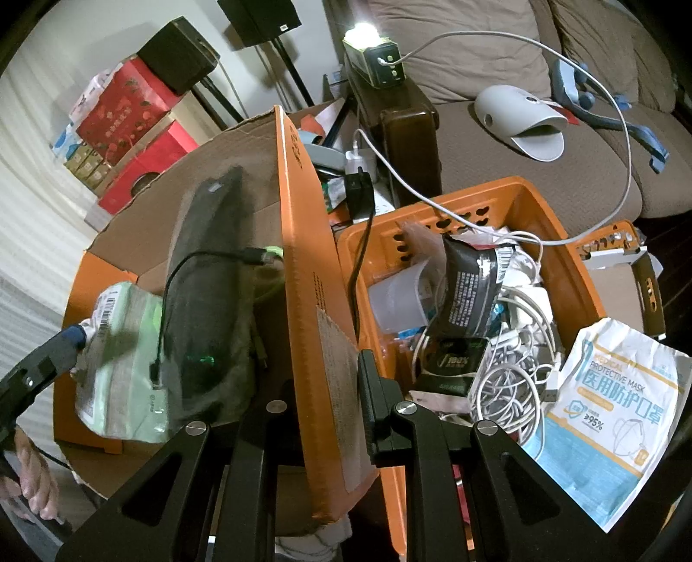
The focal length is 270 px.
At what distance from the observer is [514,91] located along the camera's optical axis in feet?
1.161

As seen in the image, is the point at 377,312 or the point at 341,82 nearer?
the point at 377,312

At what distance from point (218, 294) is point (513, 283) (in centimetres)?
28.1

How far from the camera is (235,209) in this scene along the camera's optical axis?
0.162 metres

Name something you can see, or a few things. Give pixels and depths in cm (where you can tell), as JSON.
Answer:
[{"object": "sofa", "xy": [475, 169], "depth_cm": 40.9}, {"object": "green packet", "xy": [121, 354], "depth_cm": 15.1}, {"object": "orange plastic basket", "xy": [475, 202], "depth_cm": 26.3}, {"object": "mask packet", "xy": [613, 410]}]

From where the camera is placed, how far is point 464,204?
0.264 m

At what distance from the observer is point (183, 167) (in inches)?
7.63

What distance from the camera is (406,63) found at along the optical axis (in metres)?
0.478

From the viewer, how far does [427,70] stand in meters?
0.474

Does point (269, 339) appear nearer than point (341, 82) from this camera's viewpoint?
Yes

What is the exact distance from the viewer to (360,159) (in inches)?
16.39

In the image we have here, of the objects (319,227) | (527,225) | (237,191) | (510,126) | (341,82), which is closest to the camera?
(319,227)

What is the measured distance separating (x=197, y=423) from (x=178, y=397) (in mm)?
88

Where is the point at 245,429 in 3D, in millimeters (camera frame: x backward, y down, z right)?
(-68, 42, -28)

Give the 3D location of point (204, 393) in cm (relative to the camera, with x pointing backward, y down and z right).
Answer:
(-12.9, 6.0, -7.7)

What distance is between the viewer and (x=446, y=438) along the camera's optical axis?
0.069 metres

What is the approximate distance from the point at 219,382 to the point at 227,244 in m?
0.082

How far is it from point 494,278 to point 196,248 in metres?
0.234
